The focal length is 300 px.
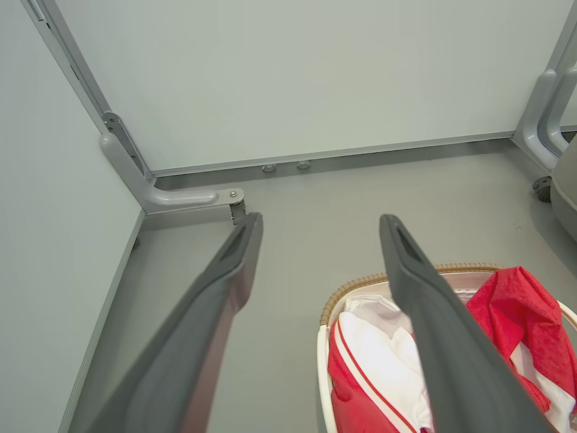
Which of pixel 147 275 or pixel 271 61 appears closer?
pixel 271 61

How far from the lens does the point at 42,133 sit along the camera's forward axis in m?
0.402

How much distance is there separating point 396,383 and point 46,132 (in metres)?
0.547

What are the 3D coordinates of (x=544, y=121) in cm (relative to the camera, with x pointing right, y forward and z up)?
(65.9, 67.9, 24.3)

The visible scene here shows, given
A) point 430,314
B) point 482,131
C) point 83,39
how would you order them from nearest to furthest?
1. point 430,314
2. point 83,39
3. point 482,131

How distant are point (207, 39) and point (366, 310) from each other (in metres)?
0.534

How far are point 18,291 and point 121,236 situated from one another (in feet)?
0.720

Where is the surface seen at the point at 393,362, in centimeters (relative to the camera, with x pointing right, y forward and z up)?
(12.2, 33.5, -17.0)

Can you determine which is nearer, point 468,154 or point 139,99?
point 139,99

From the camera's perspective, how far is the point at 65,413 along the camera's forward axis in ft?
1.297

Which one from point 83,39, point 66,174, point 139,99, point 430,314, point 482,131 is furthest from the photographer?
point 482,131

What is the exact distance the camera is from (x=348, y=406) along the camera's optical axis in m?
0.295

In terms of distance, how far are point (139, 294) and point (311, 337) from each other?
1.154 ft

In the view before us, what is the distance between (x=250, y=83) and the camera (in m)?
0.592

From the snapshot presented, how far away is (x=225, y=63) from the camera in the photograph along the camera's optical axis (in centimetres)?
56.1

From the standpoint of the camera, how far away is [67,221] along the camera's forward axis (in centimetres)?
43.5

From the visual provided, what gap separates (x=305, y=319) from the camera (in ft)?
1.718

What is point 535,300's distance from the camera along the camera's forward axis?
302mm

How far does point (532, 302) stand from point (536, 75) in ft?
1.937

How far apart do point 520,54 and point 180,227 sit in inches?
33.54

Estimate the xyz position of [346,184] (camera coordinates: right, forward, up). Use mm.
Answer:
(152, 748, 84)

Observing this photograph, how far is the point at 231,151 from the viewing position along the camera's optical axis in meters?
0.708
